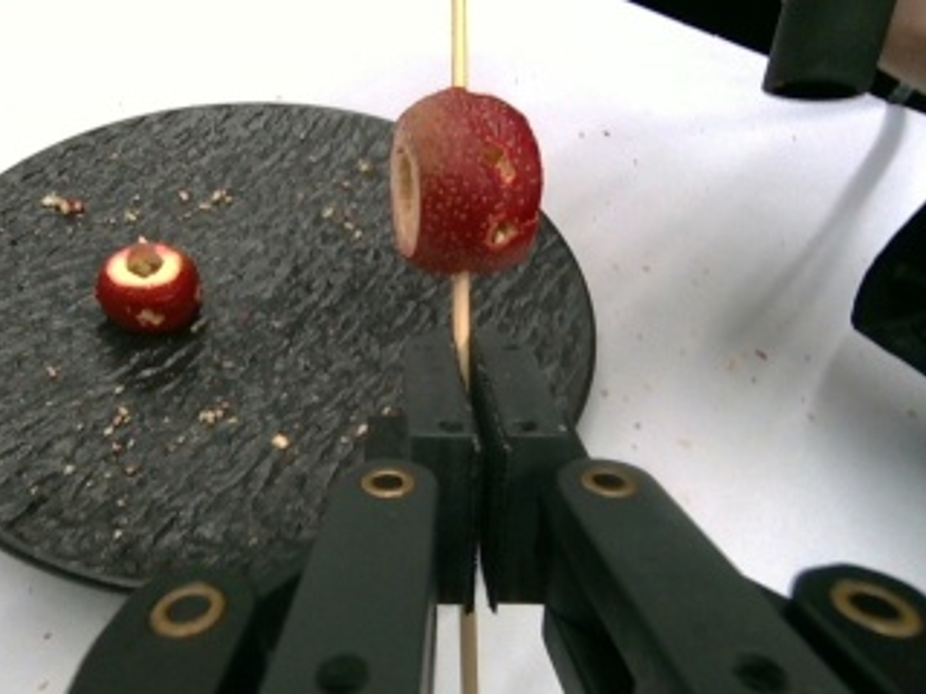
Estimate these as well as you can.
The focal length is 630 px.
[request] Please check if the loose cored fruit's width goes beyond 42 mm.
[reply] nope
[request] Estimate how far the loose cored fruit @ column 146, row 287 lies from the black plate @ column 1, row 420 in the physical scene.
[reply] roughly 51 mm
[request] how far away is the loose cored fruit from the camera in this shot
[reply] roughly 183 mm
